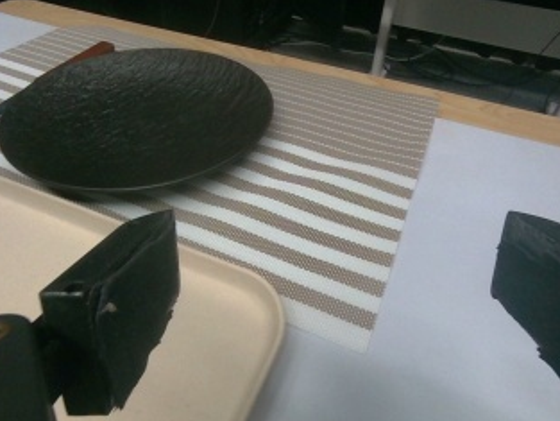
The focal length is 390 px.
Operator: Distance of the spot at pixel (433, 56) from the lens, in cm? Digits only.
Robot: 185.3
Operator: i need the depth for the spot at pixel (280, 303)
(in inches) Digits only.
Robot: 8.1
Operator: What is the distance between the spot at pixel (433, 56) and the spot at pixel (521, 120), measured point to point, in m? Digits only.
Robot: 1.670
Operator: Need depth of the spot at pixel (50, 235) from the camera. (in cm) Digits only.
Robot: 24.7
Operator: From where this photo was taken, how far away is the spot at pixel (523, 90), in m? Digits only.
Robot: 1.659
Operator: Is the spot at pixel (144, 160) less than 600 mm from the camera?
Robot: yes
